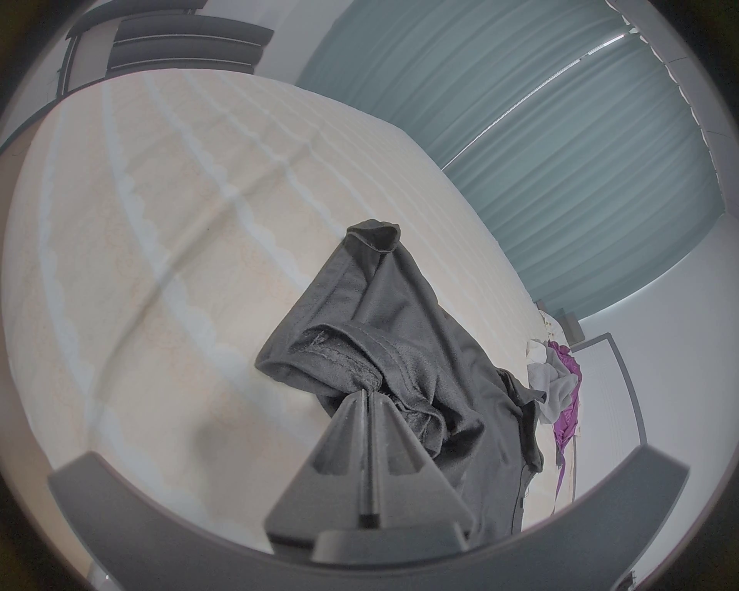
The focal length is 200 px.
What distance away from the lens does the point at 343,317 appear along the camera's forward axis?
0.492 ft

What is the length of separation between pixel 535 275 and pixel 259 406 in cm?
184.9

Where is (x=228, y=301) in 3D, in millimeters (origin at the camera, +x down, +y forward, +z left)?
(4, 107, 86)

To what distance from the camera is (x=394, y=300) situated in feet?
0.63

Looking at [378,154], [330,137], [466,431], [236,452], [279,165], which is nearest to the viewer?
[236,452]

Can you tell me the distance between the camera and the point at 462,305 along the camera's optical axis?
0.30m

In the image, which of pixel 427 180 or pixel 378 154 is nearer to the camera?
pixel 378 154

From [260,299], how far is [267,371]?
4.7 centimetres

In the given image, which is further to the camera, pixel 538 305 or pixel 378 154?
pixel 538 305

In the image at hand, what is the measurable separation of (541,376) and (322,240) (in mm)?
576

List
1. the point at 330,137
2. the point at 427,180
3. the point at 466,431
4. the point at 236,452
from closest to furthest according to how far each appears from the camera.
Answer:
the point at 236,452 < the point at 466,431 < the point at 330,137 < the point at 427,180

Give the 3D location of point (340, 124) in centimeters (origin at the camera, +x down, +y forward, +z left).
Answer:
(-40.1, 37.5, 6.7)

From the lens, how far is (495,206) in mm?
1203

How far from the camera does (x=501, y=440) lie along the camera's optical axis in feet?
0.67

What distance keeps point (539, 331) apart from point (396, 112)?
167.7cm

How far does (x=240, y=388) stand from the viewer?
9.2 centimetres

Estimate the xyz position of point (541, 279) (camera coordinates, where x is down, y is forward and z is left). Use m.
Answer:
(-0.129, 1.285, -1.383)

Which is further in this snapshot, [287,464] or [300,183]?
[300,183]

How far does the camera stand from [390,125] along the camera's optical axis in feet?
2.79

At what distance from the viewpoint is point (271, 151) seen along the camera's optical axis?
0.19 metres

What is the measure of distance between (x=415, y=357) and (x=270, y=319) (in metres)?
0.10

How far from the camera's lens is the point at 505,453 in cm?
19.5

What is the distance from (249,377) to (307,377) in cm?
3.4
